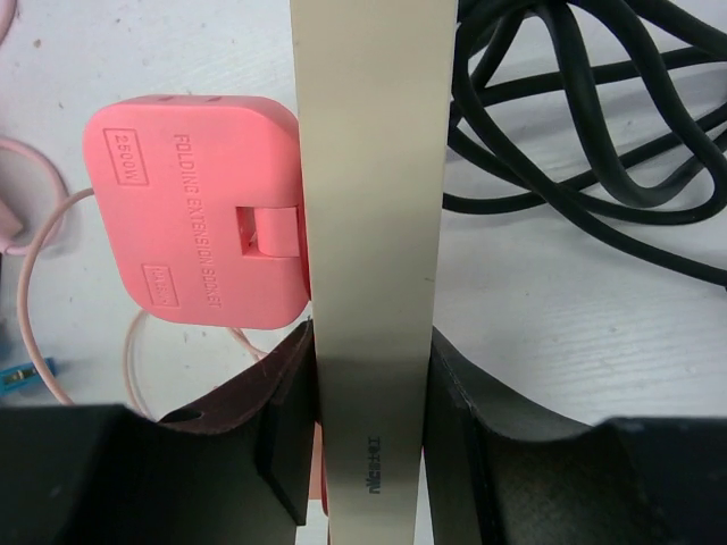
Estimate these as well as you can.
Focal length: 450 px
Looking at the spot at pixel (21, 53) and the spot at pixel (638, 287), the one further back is the spot at pixel (21, 53).
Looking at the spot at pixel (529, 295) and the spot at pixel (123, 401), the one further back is the spot at pixel (123, 401).
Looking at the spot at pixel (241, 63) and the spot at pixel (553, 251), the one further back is the spot at pixel (241, 63).
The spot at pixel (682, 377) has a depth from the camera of 21.5 cm.
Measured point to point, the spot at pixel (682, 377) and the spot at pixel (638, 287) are 4.8 cm apart.
